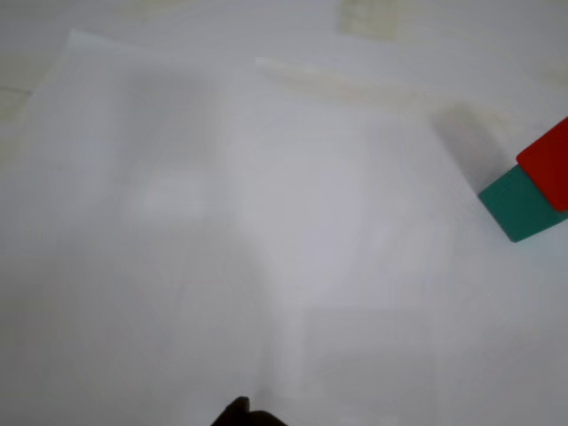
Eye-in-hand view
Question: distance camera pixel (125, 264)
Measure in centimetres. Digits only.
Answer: 20.2

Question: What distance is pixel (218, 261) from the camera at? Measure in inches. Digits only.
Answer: 8.0

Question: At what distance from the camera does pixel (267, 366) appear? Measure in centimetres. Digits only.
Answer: 18.0

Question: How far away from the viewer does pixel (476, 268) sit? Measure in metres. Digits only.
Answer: 0.206

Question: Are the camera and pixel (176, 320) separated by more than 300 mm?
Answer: Nope.

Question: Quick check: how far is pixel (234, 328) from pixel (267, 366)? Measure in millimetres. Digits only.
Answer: 29

